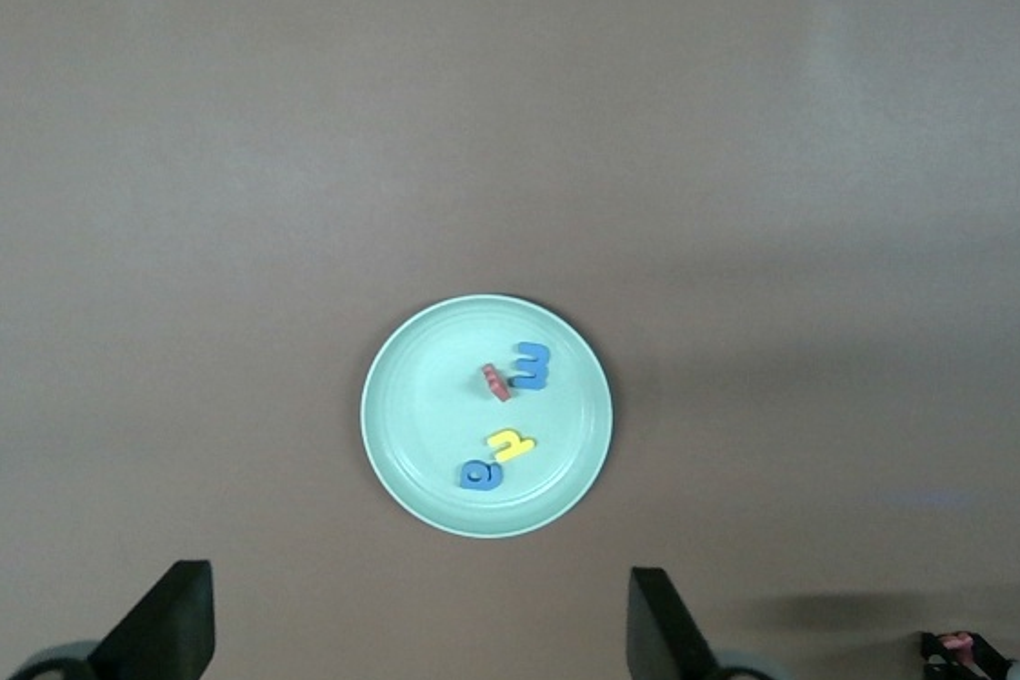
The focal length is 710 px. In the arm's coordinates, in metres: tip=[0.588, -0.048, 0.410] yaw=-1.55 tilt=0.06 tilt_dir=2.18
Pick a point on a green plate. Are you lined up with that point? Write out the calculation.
Green plate: pixel (431, 410)
Where the gripper would land: (482, 348)
Offset right in the image ~ -0.043 m
Offset up in the image ~ -0.051 m
Image right, in the arm's axes = (cos(yaw), sin(yaw)) = (cos(-1.55), sin(-1.55)) = (0.021, -1.000)
Image up, in the arm's axes = (-sin(yaw), cos(yaw)) = (1.000, 0.021)
Move = offset right * image right + offset up * image up = -0.043 * (0.021, -1.000) + (-0.051) * (1.000, 0.021) = (-0.052, 0.042) m
New position = tip + move = (0.588, -0.048) + (-0.052, 0.042) = (0.536, -0.006) m
Distance to move = sqrt((-0.052)**2 + 0.042**2) = 0.067 m
Lined up (within 0.02 m)? 0.067 >= 0.02, so no
